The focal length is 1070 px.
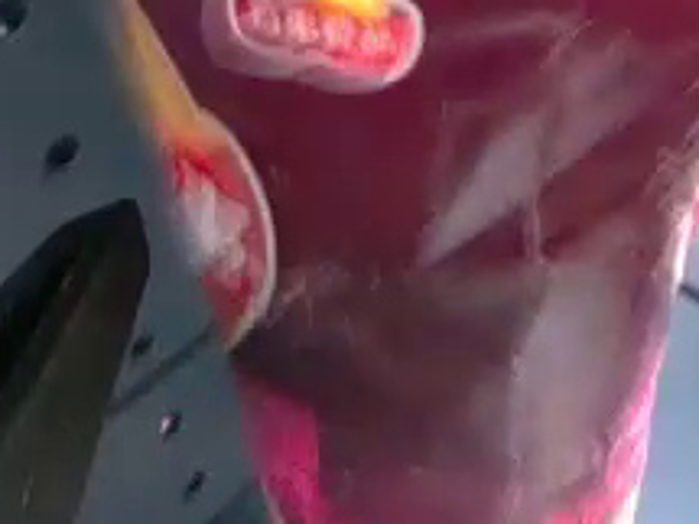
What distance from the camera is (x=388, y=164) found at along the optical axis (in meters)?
0.09

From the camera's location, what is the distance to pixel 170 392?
0.707ft

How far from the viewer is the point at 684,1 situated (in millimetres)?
77

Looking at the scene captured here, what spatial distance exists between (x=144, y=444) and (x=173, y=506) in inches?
0.94

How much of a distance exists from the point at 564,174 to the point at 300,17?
0.081 ft

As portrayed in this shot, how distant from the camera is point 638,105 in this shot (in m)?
0.08

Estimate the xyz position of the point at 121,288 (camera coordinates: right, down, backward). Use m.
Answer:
(-0.024, 0.003, -0.122)

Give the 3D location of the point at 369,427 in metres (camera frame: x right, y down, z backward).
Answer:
(0.002, 0.017, -0.114)

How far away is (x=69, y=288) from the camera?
0.11 m

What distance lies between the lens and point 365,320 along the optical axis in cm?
10.0

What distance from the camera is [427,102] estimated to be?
0.08 meters

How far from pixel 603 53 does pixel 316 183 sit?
0.03 meters

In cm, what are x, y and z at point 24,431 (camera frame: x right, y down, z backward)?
(-2.7, 1.4, -9.5)

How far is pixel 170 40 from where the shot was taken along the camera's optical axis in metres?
0.09

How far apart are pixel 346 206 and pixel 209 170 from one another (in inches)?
0.52

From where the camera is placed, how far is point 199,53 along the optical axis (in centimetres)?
8.4
